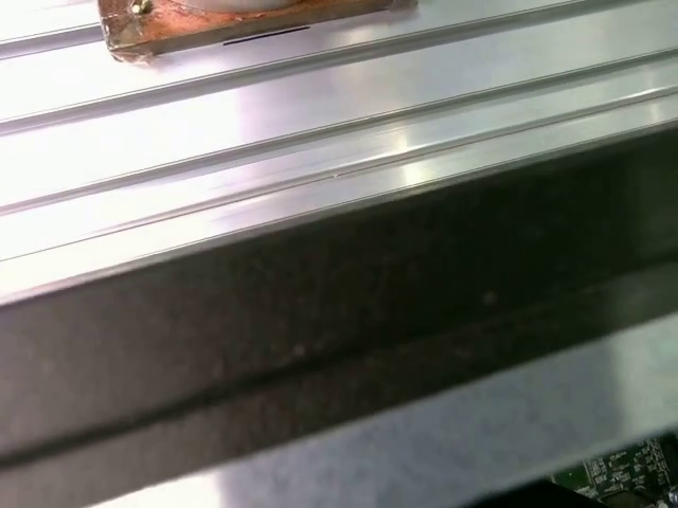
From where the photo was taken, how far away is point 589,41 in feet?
0.73

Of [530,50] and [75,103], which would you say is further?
[530,50]

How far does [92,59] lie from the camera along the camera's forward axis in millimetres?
198

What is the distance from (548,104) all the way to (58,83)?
0.24m

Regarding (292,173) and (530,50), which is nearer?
(292,173)

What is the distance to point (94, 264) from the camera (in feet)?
0.60

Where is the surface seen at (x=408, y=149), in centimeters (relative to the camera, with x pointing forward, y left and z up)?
(20.5, -3.5, 5.3)

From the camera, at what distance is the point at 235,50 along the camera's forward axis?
0.676 feet

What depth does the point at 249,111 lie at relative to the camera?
20.2 cm

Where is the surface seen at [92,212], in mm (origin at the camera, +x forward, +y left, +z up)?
(188, 110, 21)

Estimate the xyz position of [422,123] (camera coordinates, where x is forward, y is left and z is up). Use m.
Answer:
(0.208, -0.042, 0.067)

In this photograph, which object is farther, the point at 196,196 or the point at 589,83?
the point at 589,83

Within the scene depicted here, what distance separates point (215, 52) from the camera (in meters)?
0.20

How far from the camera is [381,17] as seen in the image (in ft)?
0.71

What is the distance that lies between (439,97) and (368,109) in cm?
3.7

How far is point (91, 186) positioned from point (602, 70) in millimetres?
263

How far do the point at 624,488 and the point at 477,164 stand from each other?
154mm

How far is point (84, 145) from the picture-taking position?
192 millimetres

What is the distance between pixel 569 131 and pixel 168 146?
198 millimetres

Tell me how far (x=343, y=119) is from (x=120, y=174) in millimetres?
108

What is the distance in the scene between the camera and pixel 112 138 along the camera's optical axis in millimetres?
194
